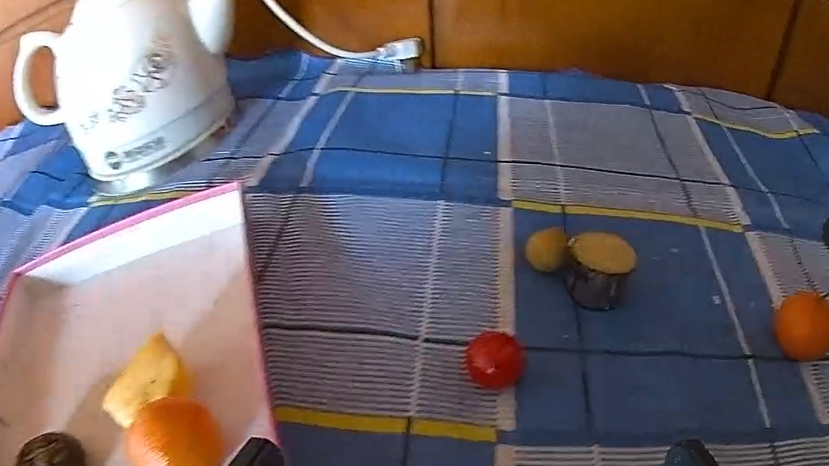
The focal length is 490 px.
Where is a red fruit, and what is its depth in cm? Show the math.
Pixel: (493, 356)
Edges: (465, 359), (524, 359)
Size in pixels = 524 - 465 = 59 px
Physical size ≈ 2.5 cm
Distance = focal length · physical size / size in pixels = 490 · 2.5 / 59 = 20.8 cm
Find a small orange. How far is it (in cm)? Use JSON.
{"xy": [804, 324], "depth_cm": 21.1}
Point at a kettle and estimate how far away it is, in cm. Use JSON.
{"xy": [138, 61], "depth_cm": 25.0}
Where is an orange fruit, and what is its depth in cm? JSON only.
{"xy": [173, 438], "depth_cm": 14.7}
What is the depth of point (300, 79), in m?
0.425
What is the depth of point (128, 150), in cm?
28.8
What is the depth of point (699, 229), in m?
0.291
